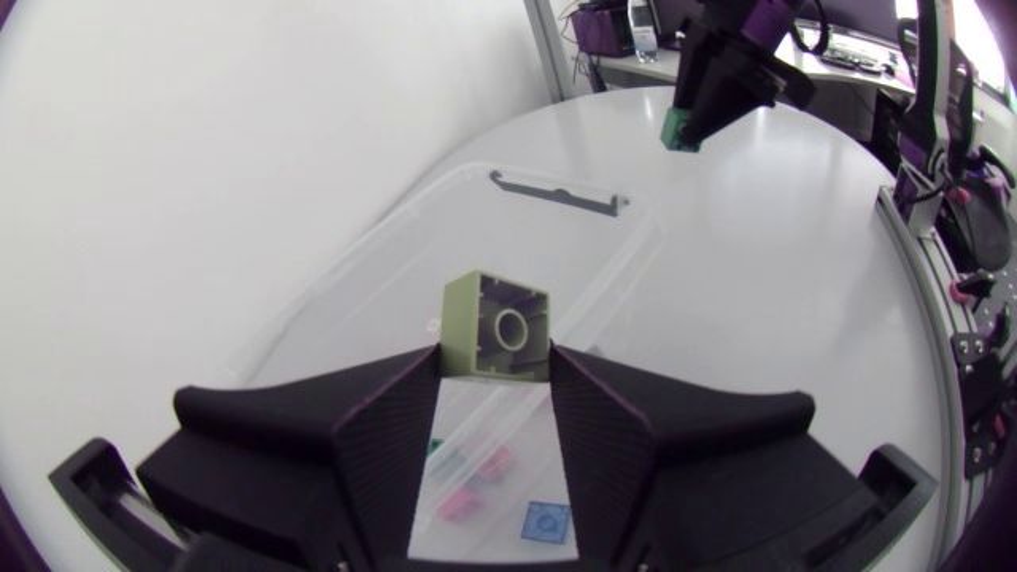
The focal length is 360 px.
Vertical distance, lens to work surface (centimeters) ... 30.1
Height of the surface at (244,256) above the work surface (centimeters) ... 13.8
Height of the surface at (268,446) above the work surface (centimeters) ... 26.7
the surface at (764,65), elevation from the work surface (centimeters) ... 24.0
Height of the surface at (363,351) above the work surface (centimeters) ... 10.8
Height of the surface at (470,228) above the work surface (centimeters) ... 13.1
